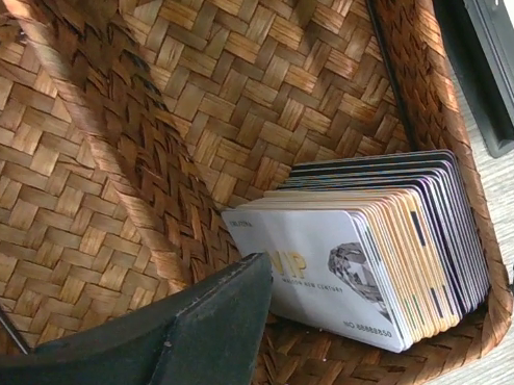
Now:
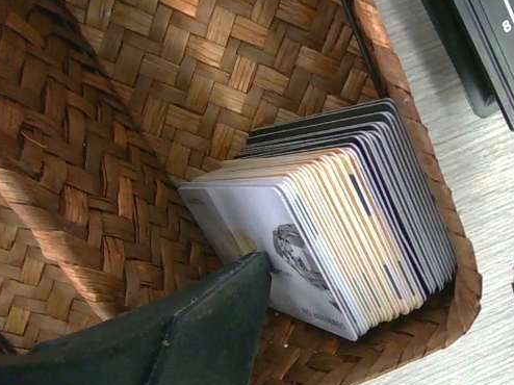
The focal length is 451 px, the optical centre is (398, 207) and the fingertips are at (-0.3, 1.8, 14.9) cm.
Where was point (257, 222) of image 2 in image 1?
[316, 245]
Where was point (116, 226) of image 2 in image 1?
[196, 248]
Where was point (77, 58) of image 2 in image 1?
[149, 95]
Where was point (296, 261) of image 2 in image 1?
[350, 277]
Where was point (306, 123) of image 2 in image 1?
[357, 163]
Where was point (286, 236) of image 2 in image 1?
[346, 254]
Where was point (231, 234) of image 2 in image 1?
[278, 255]
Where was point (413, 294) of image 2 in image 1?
[452, 314]
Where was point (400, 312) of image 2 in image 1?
[440, 329]
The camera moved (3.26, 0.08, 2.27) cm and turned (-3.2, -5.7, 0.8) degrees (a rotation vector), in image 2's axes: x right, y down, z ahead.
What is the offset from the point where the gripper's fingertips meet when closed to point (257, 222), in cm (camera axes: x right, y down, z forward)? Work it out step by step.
Match in image 1: (316, 245)
Lens distortion: small
Without the rotation = (316, 245) rotated by (3.2, 5.7, -0.8) degrees = (362, 220)
Shift in x = 362 - 257 = 105 px
Pixels from centre = 362 - 398 = -36 px
Depth = (focal length * move right - pixels from centre * move ahead) / shift = (451 * 3.26 - (-36) * 2.27) / 105 = (1470.26 - (-81.72)) / 105 = 1551.98 / 105 = 14.8 cm
Right of the camera = (x - centre x) * depth / focal length = (257 - 398) * 14.8 / 451 = -4.6 cm
Down from the camera = (y - centre y) * depth / focal length = (222 - 207) * 14.8 / 451 = 0.5 cm
Offset = (right, down, depth) - fingertips = (-4.6, 0.5, 14.8) - (-0.3, 1.8, 14.9) = (-4.3, -1.3, -0.1) cm
If I closed now, would that point be between the fingertips? maybe
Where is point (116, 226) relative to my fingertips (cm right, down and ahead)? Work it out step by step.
Match in image 1: (196, 248)
Lens distortion: small
Without the rotation = (196, 248) rotated by (3.2, 5.7, -0.8) degrees = (249, 224)
Shift in x = 249 - 116 = 133 px
Pixels from centre = 249 - 398 = -149 px
Depth = (focal length * move right - pixels from centre * move ahead) / shift = (451 * 3.26 - (-149) * 2.27) / 133 = (1470.26 - (-338.23)) / 133 = 1808.49 / 133 = 13.6 cm
Right of the camera = (x - centre x) * depth / focal length = (116 - 398) * 13.6 / 451 = -8.5 cm
Down from the camera = (y - centre y) * depth / focal length = (226 - 207) * 13.6 / 451 = 0.6 cm
Offset = (right, down, depth) - fingertips = (-8.5, 0.6, 13.6) - (-0.3, 1.8, 14.9) = (-8.2, -1.2, -1.3) cm
If I closed now, would that point be between the fingertips? no
